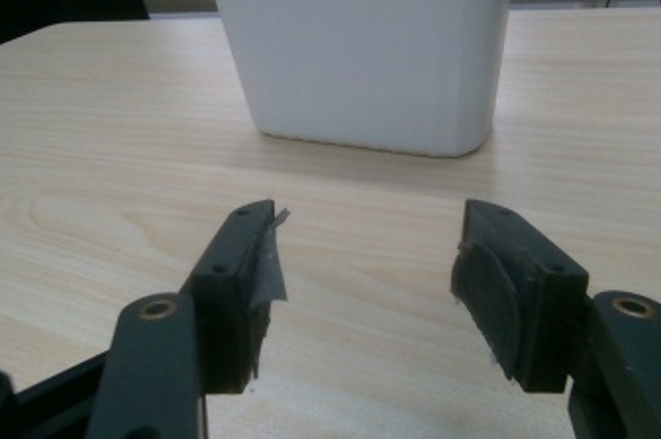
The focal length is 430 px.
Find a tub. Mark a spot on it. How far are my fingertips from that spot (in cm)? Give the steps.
Where the fingertips would meet: at (364, 228), depth ≈ 11.2 cm
Tub: at (361, 57), depth ≈ 20.7 cm
Ahead = object depth − fingertip depth = 20.7 − 11.2 = 9.5 cm
Right of the fingertips ≈ 0.6 cm
Down from the fingertips ≈ -7.8 cm
Total distance = √(ahead² + right² + down²) = √(9.5² + 0.6² + (-7.8)²) = 12.3 cm
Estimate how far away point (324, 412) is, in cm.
13.3
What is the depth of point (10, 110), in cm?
35.5
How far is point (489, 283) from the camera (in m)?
0.085
